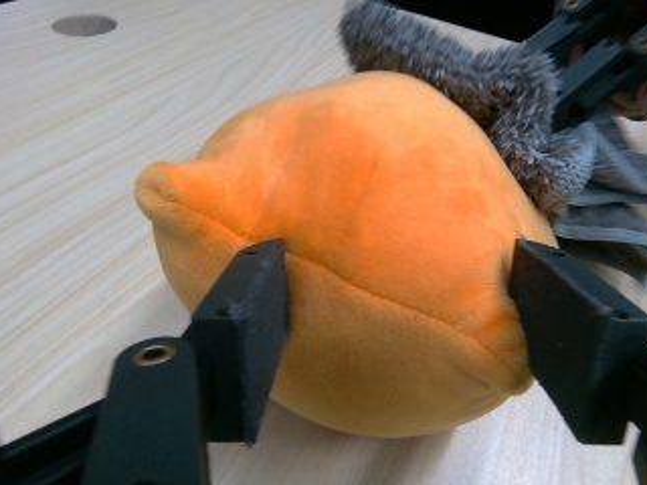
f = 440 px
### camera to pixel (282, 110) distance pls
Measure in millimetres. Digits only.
109

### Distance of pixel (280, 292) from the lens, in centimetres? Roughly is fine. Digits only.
9

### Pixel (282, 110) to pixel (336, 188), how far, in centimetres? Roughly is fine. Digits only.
3

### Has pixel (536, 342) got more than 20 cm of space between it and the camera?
No

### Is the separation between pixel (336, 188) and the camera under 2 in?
No

